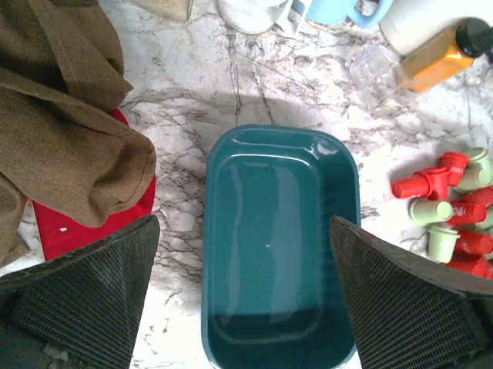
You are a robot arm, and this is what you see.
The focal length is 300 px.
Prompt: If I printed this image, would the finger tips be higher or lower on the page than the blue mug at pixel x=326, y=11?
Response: Lower

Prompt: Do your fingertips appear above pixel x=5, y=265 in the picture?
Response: Yes

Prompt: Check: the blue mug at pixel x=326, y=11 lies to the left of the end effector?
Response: No

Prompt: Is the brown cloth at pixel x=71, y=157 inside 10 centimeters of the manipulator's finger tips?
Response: No

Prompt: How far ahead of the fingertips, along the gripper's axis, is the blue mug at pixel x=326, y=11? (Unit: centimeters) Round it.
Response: Around 34 centimeters

